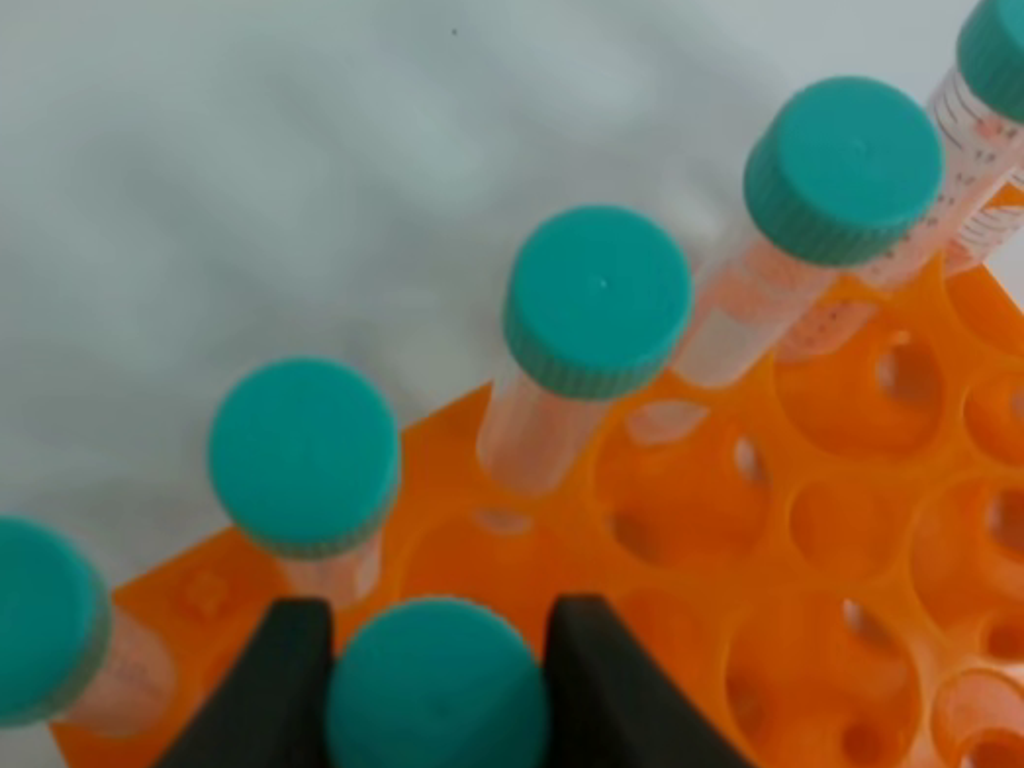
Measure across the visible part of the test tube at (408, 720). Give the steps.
True size: about 2.0 cm
Edge pixels: (325, 720), (549, 720)
Size in the image = 549 - 325 = 224 px
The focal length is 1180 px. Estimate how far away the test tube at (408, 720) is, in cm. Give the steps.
Distance from the camera = focal length * true size / size in the image = 1180 * 2.0 / 224 = 10.5 cm
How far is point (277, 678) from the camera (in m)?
0.101
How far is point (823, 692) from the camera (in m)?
0.181
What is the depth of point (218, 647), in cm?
16.9
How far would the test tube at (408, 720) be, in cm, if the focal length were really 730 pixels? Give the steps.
Distance from the camera = focal length * true size / size in the image = 730 * 2.0 / 224 = 6.5 cm
